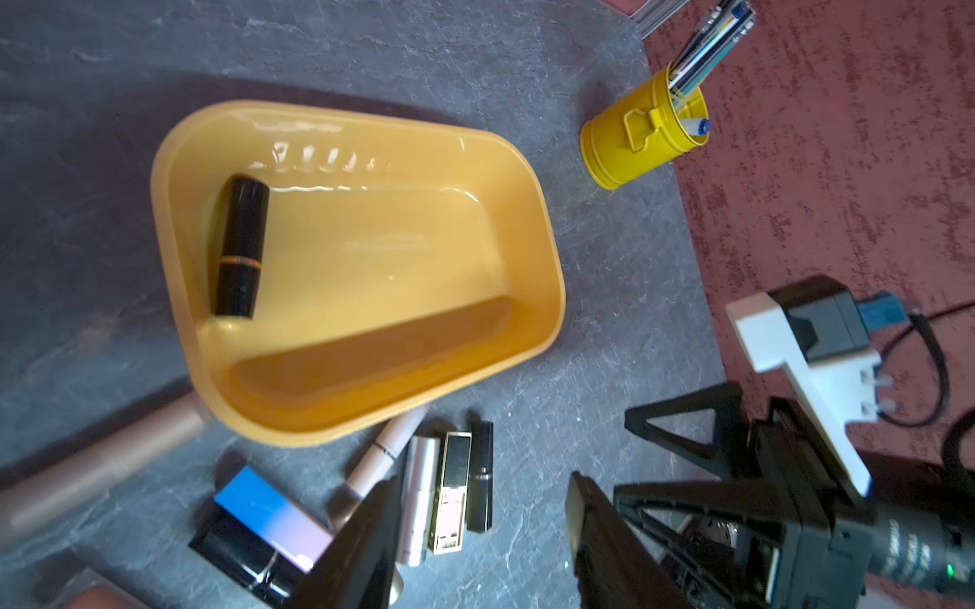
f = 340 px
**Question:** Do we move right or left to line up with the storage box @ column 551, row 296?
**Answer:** Right

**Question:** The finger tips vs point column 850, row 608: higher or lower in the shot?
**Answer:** Higher

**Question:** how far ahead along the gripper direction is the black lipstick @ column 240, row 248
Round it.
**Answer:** ~13 cm

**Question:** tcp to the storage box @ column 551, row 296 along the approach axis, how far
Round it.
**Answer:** ~20 cm

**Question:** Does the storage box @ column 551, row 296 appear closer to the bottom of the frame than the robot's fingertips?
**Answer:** No

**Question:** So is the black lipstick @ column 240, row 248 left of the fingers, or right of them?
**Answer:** Left

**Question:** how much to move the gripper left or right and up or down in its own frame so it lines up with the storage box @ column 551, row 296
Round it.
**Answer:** Right: 6 cm, then down: 4 cm

